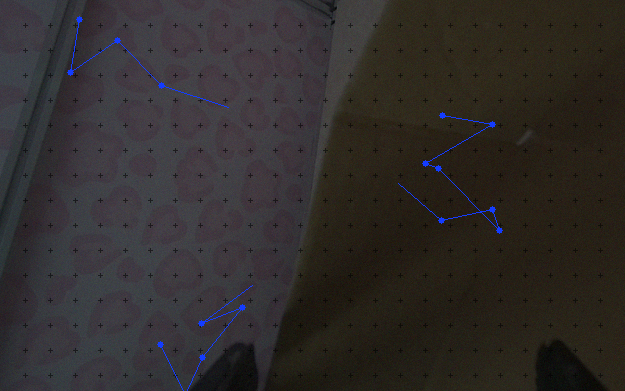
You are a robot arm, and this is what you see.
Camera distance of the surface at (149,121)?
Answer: 688 mm or so.
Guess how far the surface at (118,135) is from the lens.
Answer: Approximately 669 mm.
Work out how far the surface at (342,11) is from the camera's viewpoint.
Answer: Estimated at 742 mm.
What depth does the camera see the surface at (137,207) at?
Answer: Somewhere near 686 mm.
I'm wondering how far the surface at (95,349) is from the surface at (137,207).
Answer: I'd say 188 mm.
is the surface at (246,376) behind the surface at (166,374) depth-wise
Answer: no
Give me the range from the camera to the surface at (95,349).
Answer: It's about 669 mm away.
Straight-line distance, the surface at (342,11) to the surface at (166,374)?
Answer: Around 644 mm, point to point.
